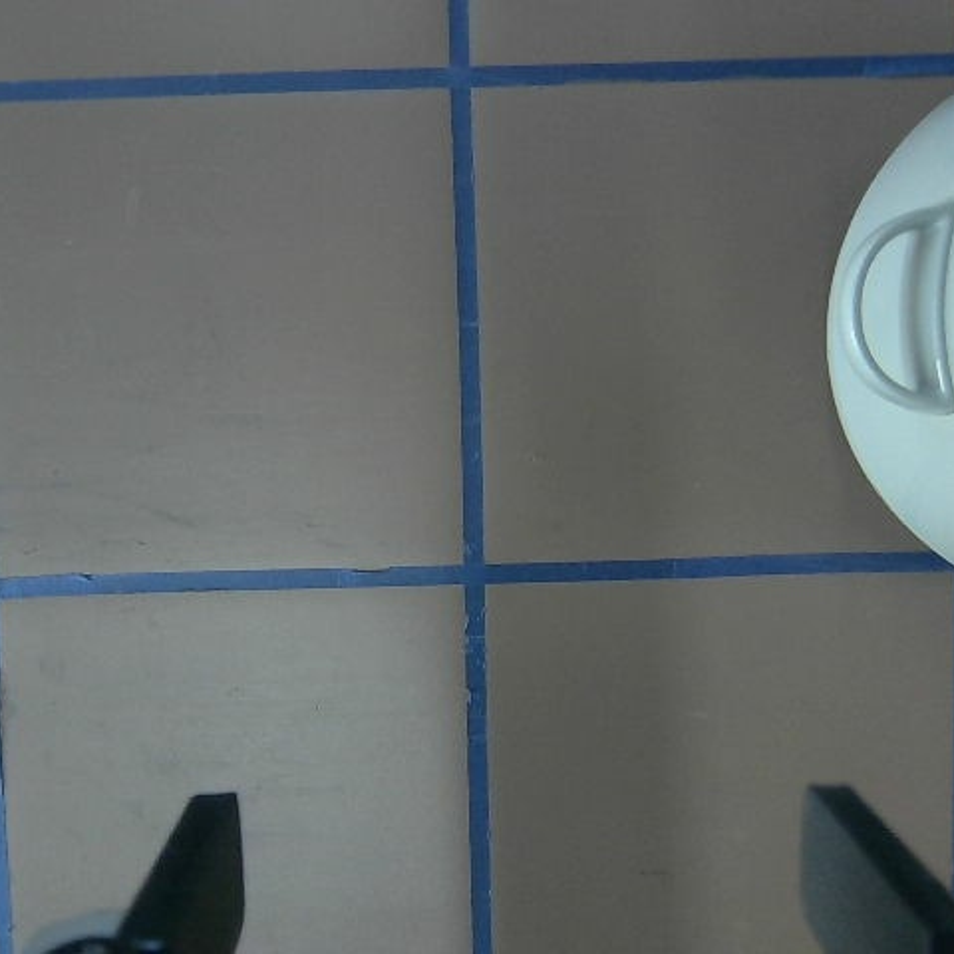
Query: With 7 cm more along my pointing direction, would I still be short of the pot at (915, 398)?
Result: Yes
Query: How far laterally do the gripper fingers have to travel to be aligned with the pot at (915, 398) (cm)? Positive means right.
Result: 15.4
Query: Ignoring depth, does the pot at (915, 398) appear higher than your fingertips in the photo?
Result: Yes
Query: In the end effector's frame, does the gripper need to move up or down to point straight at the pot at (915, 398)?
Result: up
